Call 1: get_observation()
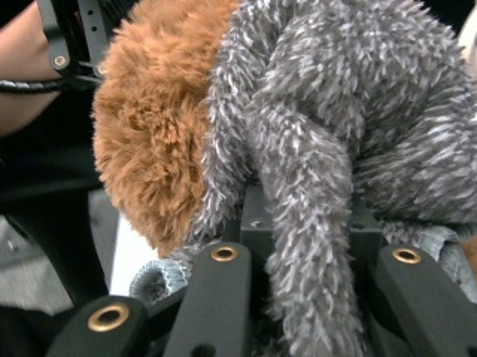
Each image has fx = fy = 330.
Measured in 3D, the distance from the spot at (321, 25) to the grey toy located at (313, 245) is 5.5 cm.
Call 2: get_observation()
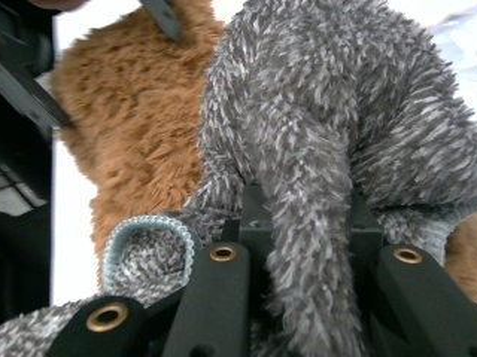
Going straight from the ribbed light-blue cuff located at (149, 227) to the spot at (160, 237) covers 0.5 cm.
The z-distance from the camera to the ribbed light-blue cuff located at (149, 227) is 10.3 cm.
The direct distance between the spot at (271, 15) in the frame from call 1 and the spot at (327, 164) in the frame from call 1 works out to 4.4 cm.
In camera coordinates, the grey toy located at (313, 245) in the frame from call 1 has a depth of 6.8 cm.
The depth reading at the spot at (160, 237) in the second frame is 10.1 cm.
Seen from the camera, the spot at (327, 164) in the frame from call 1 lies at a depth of 7.3 cm.
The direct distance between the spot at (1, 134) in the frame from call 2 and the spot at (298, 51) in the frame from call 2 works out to 47.8 cm.
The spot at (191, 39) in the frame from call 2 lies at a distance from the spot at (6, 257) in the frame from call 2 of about 28.1 cm.
